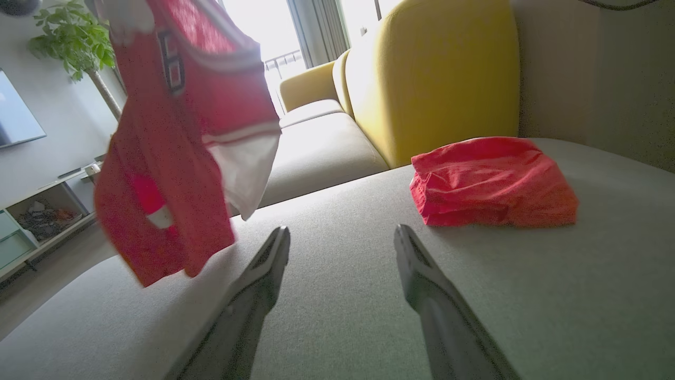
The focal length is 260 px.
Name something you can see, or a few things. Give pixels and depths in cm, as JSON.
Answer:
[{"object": "jersey", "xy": [176, 159], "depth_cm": 26.6}]

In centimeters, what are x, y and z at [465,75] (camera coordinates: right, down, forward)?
(27.9, -25.1, 57.1)

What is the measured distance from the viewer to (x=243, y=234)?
1.446ft

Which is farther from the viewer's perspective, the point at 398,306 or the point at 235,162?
the point at 235,162

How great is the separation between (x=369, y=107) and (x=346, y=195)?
0.50 metres

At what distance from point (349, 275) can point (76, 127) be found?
357.1 cm

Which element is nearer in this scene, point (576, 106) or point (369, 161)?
point (576, 106)

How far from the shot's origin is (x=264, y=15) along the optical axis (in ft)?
10.78

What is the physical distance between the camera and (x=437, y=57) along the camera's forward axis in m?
0.56

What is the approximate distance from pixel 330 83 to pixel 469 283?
2.66 meters

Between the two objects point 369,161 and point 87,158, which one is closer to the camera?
point 369,161

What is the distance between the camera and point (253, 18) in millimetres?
3301

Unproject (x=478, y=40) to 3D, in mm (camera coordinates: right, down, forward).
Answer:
(293, -313, 543)

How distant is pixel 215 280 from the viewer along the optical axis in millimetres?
347

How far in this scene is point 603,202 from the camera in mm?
274

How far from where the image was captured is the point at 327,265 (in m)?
0.31

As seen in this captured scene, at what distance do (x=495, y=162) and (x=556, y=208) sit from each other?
9.1cm

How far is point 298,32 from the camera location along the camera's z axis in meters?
3.31
